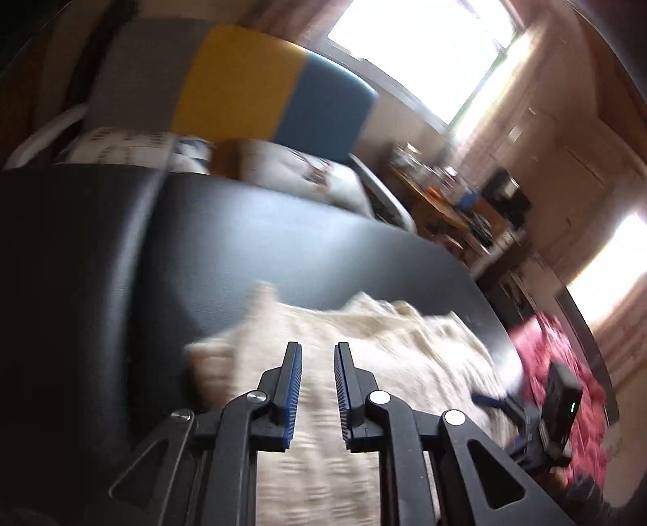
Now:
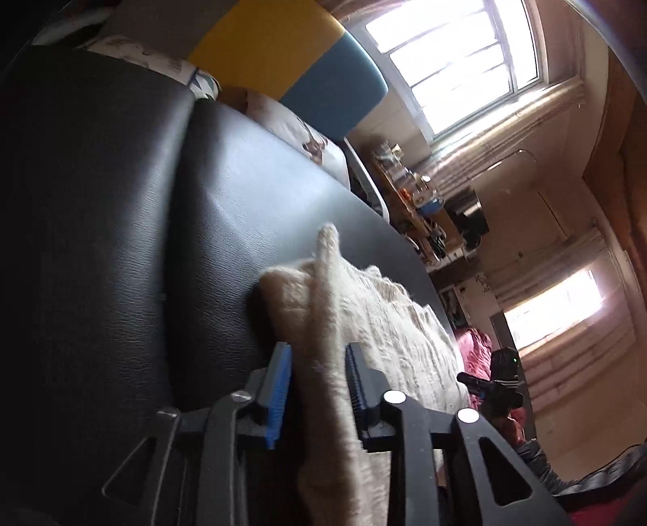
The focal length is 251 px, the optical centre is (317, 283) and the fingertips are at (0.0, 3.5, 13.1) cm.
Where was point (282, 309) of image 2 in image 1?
[202, 384]
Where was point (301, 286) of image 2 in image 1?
[219, 358]
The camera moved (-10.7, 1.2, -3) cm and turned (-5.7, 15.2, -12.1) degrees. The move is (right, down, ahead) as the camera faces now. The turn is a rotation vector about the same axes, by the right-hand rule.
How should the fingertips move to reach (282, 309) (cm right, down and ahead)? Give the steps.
In image 1: (202, 384)
Lens distortion: too large to triangulate
Estimated depth: about 16.4 cm
Right of the camera: about -2.4 cm
Down from the camera: about 1.8 cm
Offset = (right, down, depth) - fingertips = (-2.4, 1.8, 16.4) - (0.0, 3.5, 13.1) = (-2.4, -1.7, 3.3) cm
Between the fingers? no
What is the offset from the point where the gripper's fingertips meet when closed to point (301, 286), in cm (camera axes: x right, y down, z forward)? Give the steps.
In image 1: (219, 358)
Lens distortion: small
With the camera's turn undone = (219, 358) rotated by (5.7, -15.2, 12.1) degrees = (121, 309)
Parallax in x = 121 - 301 = -180 px
Pixels from centre = 121 - 317 = -196 px
Depth = (focal length * move right - pixels from centre * move ahead) / parallax = (251 * (-10.7) - (-196) * (-3)) / (-180) = (-2685.7 - 588) / (-180) = -3273.7 / (-180) = 18.2 cm
Right of the camera = (x - centre x) * depth / focal length = (301 - 317) * 18.2 / 251 = -1.2 cm
Down from the camera = (y - centre y) * depth / focal length = (286 - 283) * 18.2 / 251 = 0.2 cm
Offset = (right, down, depth) - fingertips = (-1.2, 0.2, 18.2) - (0.0, 3.5, 13.1) = (-1.2, -3.3, 5.1) cm
Between the fingers? no
